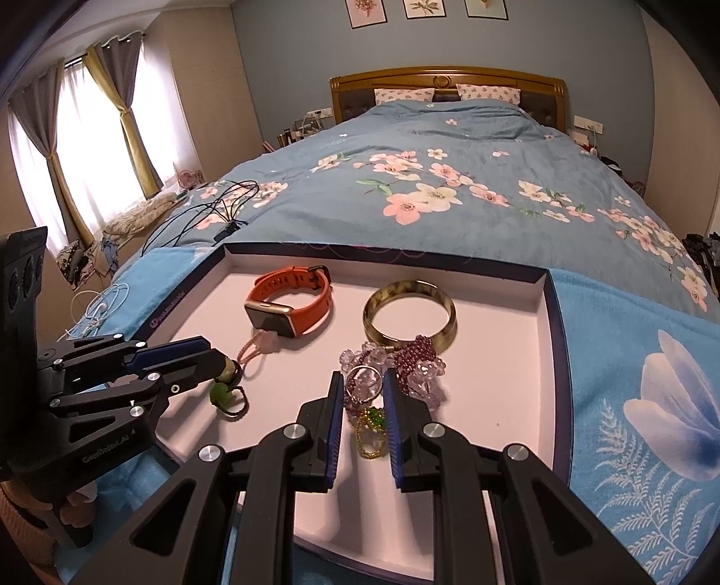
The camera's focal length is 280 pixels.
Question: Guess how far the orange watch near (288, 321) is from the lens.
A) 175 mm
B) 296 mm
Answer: A

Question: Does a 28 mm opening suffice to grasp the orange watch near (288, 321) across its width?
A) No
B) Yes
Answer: A

